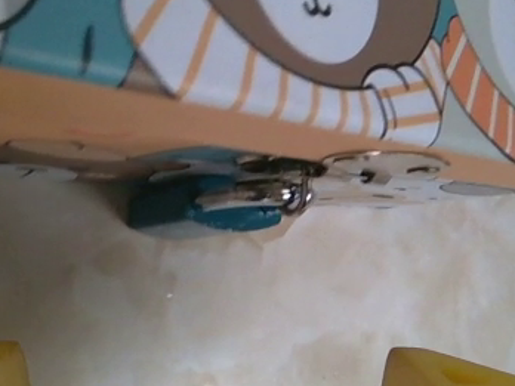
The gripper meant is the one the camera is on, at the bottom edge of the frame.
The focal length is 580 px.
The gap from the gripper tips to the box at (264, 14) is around 6 cm.
